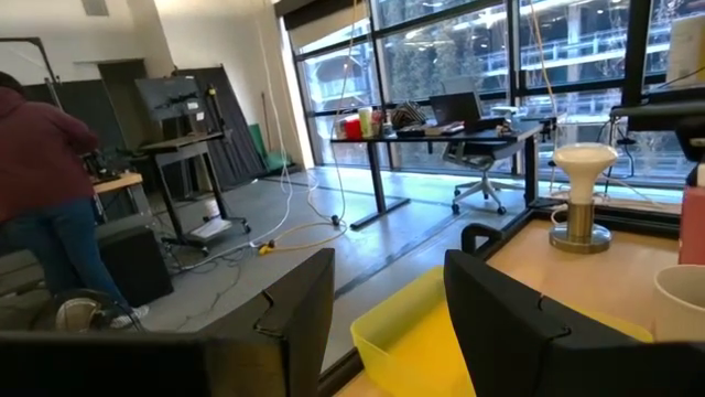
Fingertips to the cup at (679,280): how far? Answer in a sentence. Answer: The Euclidean distance from the gripper fingertips to the cup at (679,280) is 16.0 in.
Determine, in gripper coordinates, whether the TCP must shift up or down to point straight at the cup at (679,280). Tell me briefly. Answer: Move down.
